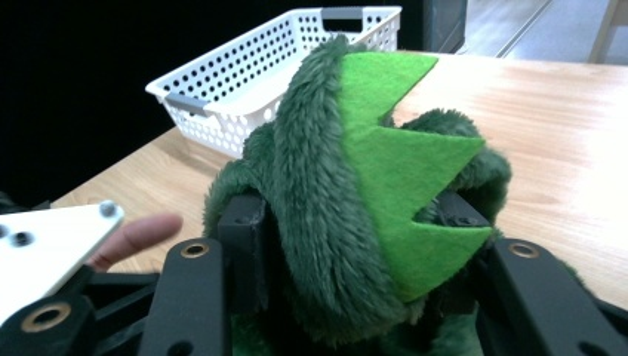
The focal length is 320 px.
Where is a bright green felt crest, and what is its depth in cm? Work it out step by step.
Pixel: (400, 184)
Opposite edges: (361, 185), (483, 140)
Size in the image = √((483 − 361)² + (185 − 140)²) = 130 px
True size ≈ 2.8 cm
Depth = focal length × true size ÷ size in the image = 320 × 2.8 ÷ 130 = 6.9 cm
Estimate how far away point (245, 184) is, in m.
0.096
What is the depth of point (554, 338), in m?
0.048
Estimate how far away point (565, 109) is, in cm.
33.1
